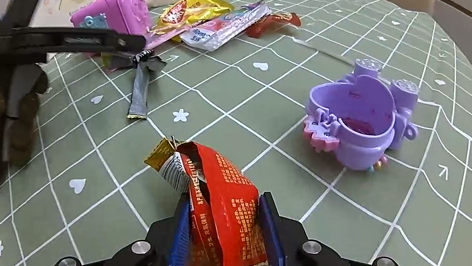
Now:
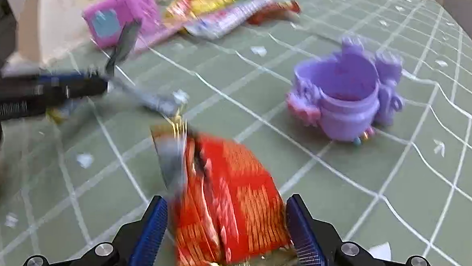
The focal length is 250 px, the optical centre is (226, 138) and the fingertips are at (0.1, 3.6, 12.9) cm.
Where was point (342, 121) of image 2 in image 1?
[359, 151]
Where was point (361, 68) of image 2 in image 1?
[377, 95]
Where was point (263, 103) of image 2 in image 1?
[269, 124]
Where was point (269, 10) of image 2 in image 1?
[269, 22]
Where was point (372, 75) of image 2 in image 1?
[389, 103]
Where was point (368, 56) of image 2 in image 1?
[384, 83]
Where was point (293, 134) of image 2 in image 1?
[306, 161]
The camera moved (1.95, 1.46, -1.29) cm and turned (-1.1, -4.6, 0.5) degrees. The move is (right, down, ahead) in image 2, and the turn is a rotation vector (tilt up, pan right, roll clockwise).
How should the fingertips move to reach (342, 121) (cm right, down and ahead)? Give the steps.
Same point in image 1: (359, 151)
Lens distortion: too large to triangulate
Depth by eye ≈ 13.2 cm
Right of the camera ≈ 6.6 cm
Down from the camera ≈ -1.0 cm
From the fingertips = (right, down, depth) - fingertips = (6.6, -1.0, 13.2) - (0.1, 3.6, 12.9) = (6.5, -4.6, 0.3) cm
Would the fingertips close on that exact spot? no
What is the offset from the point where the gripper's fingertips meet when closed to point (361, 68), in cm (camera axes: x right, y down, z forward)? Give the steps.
Same point in image 1: (377, 95)
Lens distortion: too large to triangulate
Depth by eye ≈ 14.4 cm
Right of the camera ≈ 9.0 cm
Down from the camera ≈ -4.7 cm
From the fingertips = (right, down, depth) - fingertips = (9.0, -4.7, 14.4) - (0.1, 3.6, 12.9) = (8.9, -8.3, 1.5) cm
Would the fingertips close on that exact spot? no
